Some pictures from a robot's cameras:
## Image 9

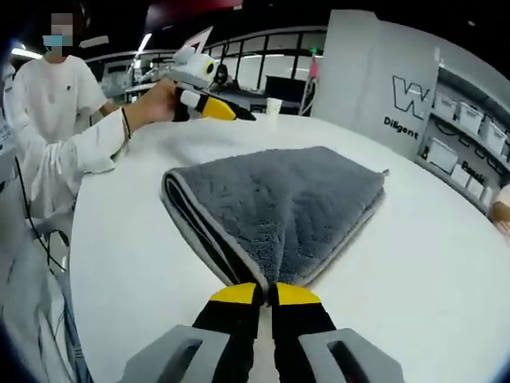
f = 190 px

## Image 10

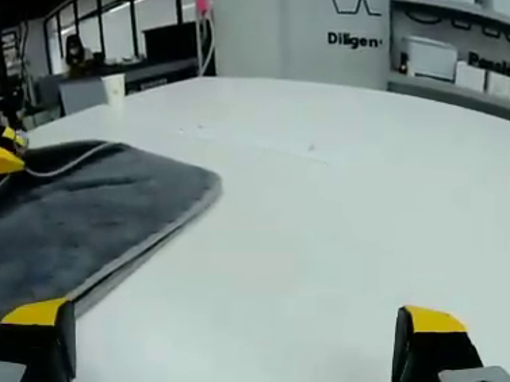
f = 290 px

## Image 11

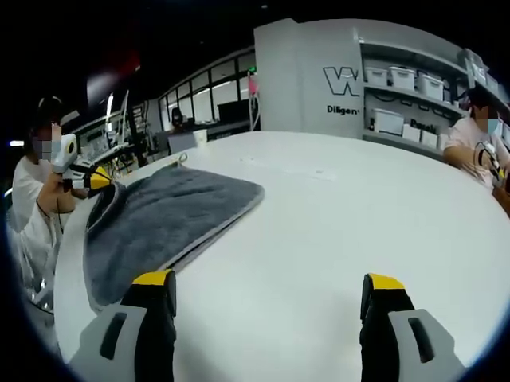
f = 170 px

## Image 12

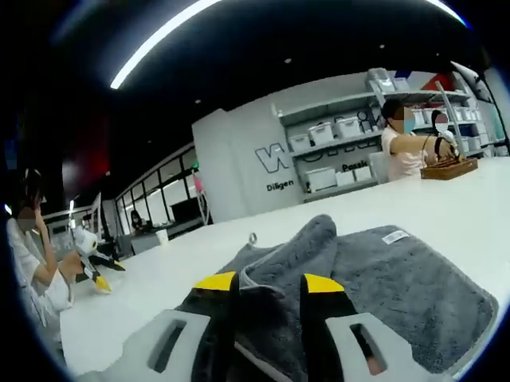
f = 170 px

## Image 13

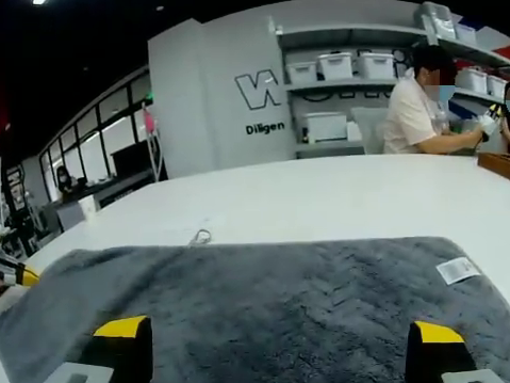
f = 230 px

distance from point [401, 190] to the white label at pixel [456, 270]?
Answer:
About 11.1 inches
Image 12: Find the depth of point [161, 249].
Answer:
About 28.6 inches
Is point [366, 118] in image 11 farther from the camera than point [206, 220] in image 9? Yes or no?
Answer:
Yes
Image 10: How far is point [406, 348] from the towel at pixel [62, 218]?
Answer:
About 11.0 inches
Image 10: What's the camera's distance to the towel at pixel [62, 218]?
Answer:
About 9.0 inches
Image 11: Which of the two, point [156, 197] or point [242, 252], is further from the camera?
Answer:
Point [156, 197]
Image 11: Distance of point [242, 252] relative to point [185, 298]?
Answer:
About 3.1 inches
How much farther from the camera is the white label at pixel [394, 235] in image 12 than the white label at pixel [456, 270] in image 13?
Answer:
3.3 inches
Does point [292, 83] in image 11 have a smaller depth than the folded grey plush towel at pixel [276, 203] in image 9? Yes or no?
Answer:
No
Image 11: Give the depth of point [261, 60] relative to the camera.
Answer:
About 82.3 inches
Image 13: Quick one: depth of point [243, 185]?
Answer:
About 26.0 inches
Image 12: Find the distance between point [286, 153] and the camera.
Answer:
About 106.6 inches
